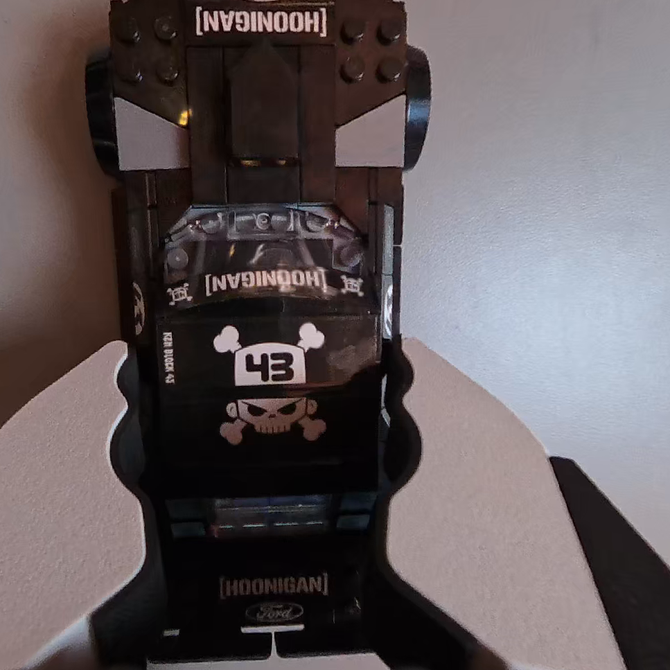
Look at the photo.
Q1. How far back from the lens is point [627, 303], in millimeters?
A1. It's roughly 191 mm from the lens.

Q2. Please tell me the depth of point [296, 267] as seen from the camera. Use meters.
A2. 0.123 m.

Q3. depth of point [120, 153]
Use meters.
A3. Somewhere near 0.123 m.

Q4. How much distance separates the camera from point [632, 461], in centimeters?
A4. Looks like 19.7 cm.

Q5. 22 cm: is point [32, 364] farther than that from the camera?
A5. nope

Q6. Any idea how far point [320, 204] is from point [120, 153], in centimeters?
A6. About 4.6 cm apart.

